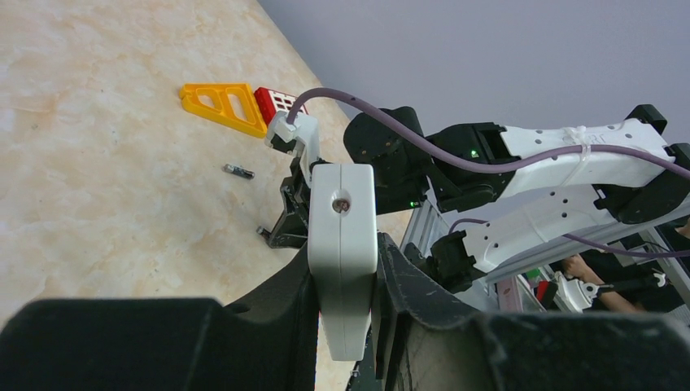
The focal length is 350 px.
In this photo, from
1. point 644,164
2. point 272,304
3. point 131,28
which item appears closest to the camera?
point 272,304

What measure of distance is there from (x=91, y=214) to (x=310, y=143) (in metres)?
0.216

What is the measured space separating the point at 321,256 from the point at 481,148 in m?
0.284

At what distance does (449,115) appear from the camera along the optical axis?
2.600 feet

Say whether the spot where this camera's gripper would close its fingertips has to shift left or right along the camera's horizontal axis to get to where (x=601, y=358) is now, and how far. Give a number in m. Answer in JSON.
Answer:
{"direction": "right", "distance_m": 0.023}

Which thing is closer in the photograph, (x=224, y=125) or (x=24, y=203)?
(x=24, y=203)

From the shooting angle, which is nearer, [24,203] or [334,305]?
[334,305]

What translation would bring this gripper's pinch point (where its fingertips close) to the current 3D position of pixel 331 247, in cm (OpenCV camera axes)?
(-0.5, -0.5, -5.1)

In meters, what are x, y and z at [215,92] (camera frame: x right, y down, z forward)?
(-0.196, -0.149, 0.506)

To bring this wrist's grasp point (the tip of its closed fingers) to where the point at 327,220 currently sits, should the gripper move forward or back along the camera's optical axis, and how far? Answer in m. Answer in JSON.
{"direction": "back", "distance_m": 0.047}

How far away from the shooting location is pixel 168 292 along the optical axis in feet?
1.130

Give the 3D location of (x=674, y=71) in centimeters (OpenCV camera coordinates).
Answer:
(57.9, -22.2, 62.3)

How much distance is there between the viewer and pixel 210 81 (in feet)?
1.742

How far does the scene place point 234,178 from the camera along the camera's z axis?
18.77 inches

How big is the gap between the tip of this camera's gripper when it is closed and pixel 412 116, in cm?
19.4

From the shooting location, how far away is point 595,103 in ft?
2.253

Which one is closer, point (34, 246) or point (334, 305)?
point (334, 305)

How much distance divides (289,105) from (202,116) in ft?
0.523

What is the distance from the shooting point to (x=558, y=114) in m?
0.718

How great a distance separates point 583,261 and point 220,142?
58.88 inches

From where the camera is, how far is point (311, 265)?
10.0 cm

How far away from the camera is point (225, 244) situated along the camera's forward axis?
41.7cm

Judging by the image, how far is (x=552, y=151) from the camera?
350mm

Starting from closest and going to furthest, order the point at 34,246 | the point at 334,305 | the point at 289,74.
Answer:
the point at 334,305
the point at 34,246
the point at 289,74

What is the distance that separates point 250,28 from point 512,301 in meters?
0.886

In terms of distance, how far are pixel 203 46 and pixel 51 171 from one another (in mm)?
325

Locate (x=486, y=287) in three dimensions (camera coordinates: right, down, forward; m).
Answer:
(0.350, 0.237, 0.901)
